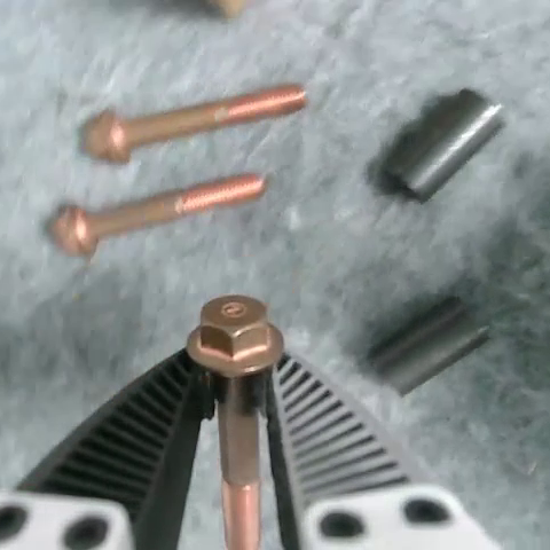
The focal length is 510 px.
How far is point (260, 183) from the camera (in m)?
0.176
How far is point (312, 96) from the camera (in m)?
0.178
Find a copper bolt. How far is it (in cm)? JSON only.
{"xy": [111, 136], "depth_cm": 17.4}
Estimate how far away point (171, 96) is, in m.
0.184
